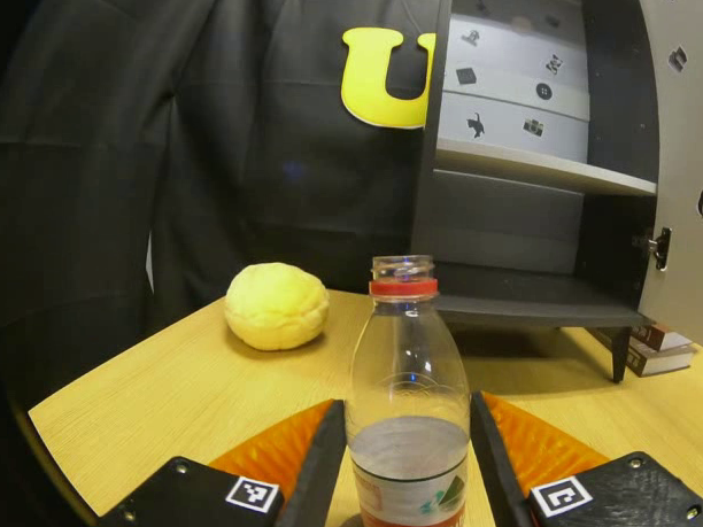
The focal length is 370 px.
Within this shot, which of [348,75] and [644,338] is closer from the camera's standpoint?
[644,338]

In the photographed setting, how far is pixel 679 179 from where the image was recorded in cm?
29.9

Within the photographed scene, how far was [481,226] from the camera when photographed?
2.142 ft

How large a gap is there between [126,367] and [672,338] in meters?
0.795

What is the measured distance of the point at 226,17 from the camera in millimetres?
810

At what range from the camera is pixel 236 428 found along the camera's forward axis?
34.2 centimetres

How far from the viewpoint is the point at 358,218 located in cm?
84.3

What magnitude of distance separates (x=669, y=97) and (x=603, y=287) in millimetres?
356

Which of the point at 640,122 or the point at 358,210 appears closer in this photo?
the point at 640,122

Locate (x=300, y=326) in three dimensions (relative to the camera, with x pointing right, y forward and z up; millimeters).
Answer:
(-74, 510, -102)

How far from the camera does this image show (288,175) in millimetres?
853

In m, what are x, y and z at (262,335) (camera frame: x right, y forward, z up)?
(-0.124, 0.487, -0.114)

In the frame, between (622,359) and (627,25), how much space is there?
63.5 cm

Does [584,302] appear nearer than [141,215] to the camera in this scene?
Yes

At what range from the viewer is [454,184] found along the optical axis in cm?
63.7

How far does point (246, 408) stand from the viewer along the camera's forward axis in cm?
38.3

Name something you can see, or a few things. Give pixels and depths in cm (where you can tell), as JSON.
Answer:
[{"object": "bottle", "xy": [409, 433]}, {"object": "table", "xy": [183, 397], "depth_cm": 38.1}, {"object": "cabinet", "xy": [526, 157], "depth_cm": 35.3}, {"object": "yellow ball", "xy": [276, 307], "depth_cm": 48.8}]

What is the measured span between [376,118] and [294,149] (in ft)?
0.701
